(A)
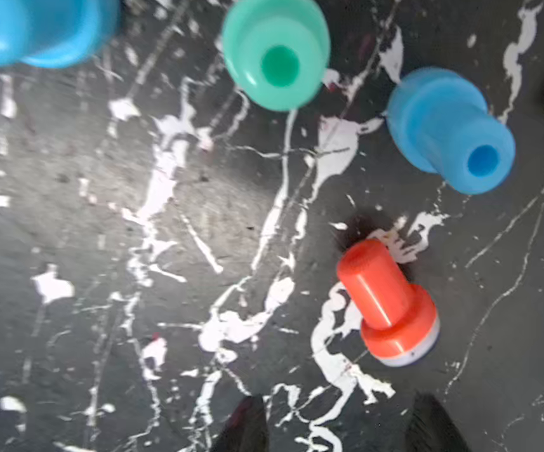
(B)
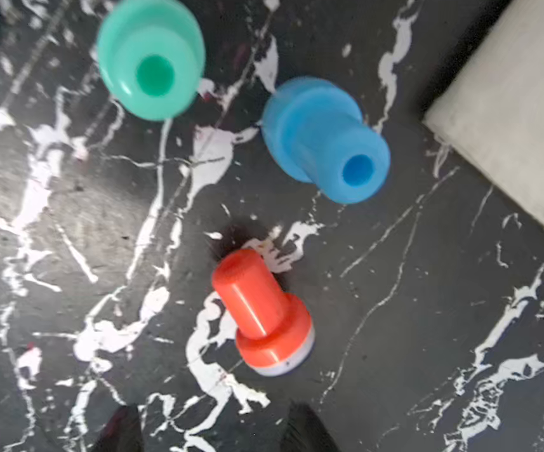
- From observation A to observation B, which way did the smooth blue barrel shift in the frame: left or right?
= left
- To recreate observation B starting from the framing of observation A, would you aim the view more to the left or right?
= right
